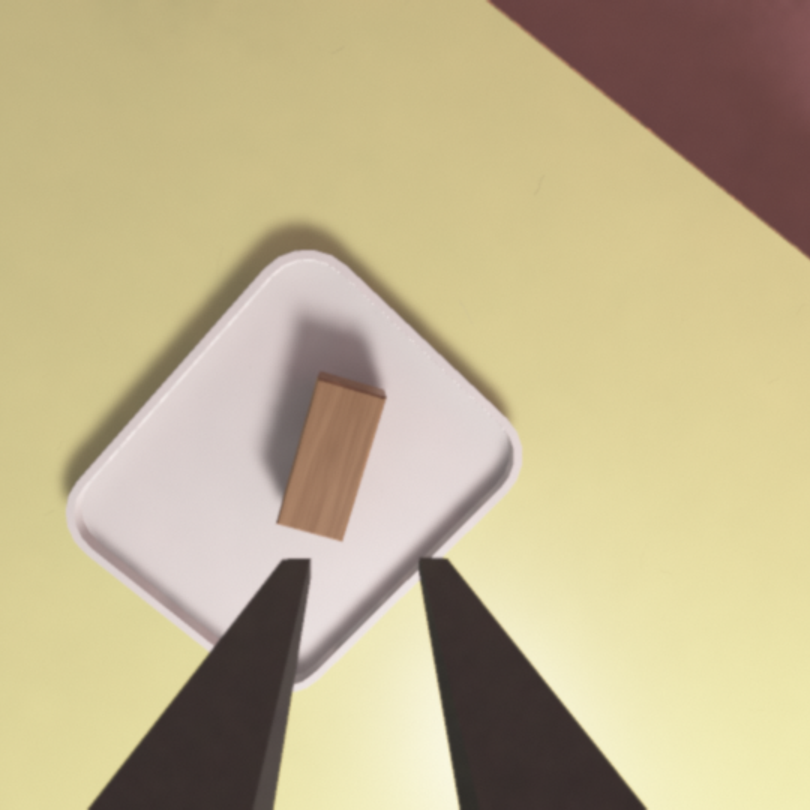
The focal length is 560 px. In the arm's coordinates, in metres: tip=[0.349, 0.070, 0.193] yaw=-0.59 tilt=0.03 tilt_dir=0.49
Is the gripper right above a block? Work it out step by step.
Block: pixel (332, 456)
Where the gripper would land: (360, 444)
Error right in the picture ≈ -0.012 m
Error up in the picture ≈ -0.006 m
Picture right, in the arm's axes = (cos(yaw), sin(yaw)) = (cos(-0.59), sin(-0.59)) = (0.831, -0.556)
Picture up, in the arm's axes = (-sin(yaw), cos(yaw)) = (0.556, 0.831)
Move = error right × picture right + error up × picture up = -0.012 × (0.831, -0.556) + (-0.006) × (0.556, 0.831) = (-0.013, 0.002) m
Target = tip + move = (0.349, 0.070) + (-0.013, 0.002) = (0.336, 0.072) m
Length of the move = √((-0.013)² + 0.002²) = 0.013 m
Lined up (within 0.02 m)? 0.013 < 0.02, so yes
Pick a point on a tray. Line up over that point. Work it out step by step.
Tray: pixel (236, 452)
Where the gripper would land: (360, 444)
Error right in the picture ≈ -0.058 m
Error up in the picture ≈ -0.009 m
Picture right, in the arm's axes = (cos(yaw), sin(yaw)) = (cos(-0.59), sin(-0.59)) = (0.831, -0.556)
Picture up, in the arm's axes = (-sin(yaw), cos(yaw)) = (0.556, 0.831)
Move = error right × picture right + error up × picture up = -0.058 × (0.831, -0.556) + (-0.009) × (0.556, 0.831) = (-0.053, 0.025) m
Target = tip + move = (0.349, 0.070) + (-0.053, 0.025) = (0.296, 0.095) m
Length of the move = √((-0.053)² + 0.025²) = 0.059 m
Lined up to begin with (within 0.02 m)? 0.059 ≥ 0.02, so no
